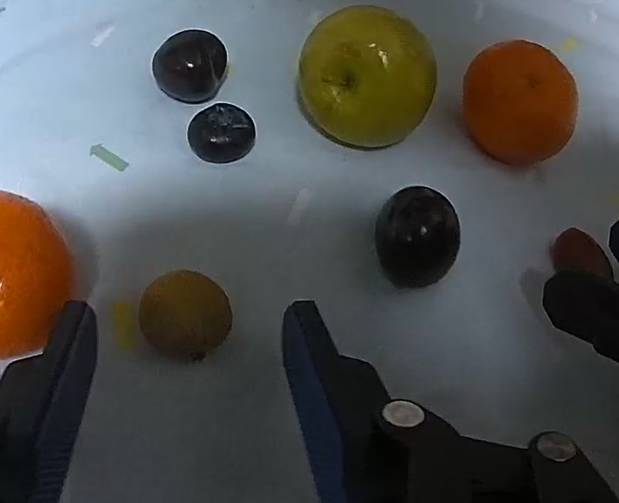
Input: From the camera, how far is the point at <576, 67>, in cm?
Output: Around 24.1 cm.
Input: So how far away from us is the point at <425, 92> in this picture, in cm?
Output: Around 16.8 cm.
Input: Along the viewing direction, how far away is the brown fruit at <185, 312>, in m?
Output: Around 0.126 m.
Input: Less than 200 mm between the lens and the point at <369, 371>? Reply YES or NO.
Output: YES.
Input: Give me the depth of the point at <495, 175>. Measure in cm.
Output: Around 18.8 cm.
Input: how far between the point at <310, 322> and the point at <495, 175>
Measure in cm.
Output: Around 11.2 cm.
